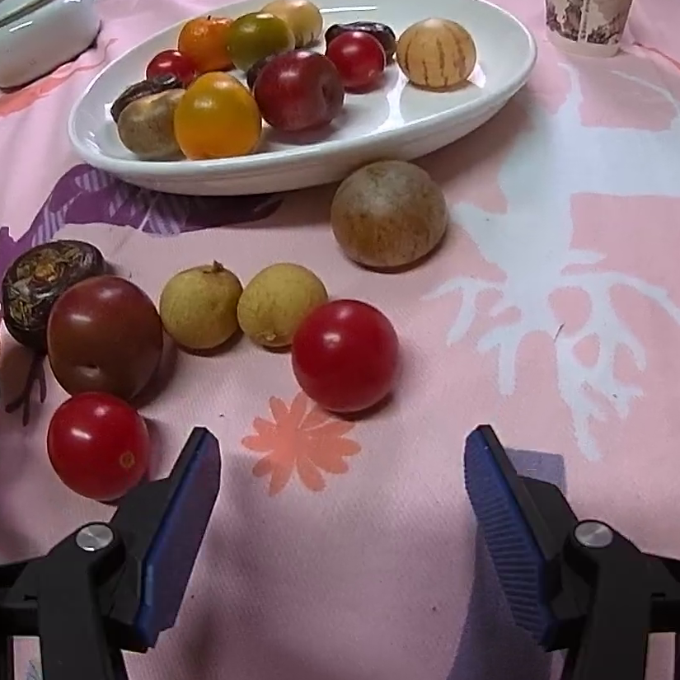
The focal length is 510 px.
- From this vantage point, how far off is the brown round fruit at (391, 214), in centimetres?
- 16.2 cm.
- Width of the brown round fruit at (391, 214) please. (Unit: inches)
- 1.6 in.
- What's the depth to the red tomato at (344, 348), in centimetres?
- 12.7 cm.
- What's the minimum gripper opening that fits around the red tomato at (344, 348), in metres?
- 0.028 m.
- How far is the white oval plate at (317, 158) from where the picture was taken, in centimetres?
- 16.6 cm.
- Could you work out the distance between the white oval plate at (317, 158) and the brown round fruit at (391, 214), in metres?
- 0.032 m.
